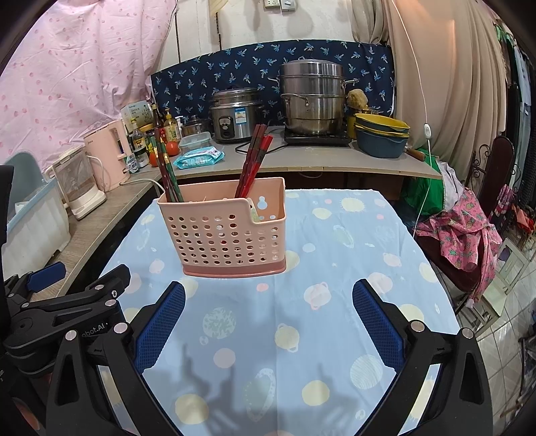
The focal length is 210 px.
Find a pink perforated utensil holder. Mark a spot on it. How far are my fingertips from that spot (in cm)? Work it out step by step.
Where the fingertips would meet: pixel (271, 282), depth ≈ 12.9 cm
Pink perforated utensil holder: pixel (216, 238), depth ≈ 29.6 cm
Forward = object depth - fingertip depth = 29.6 - 12.9 = 16.7 cm
Right of the fingertips ≈ -7.8 cm
Down from the fingertips ≈ -1.8 cm
Distance = sqrt(forward^2 + right^2 + down^2) = sqrt(16.7^2 + (-7.8)^2 + (-1.8)^2) = 18.5 cm
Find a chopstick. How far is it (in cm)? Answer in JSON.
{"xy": [267, 140], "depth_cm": 24.9}
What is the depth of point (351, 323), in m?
0.255
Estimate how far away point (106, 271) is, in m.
0.351
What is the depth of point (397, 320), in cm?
7.0
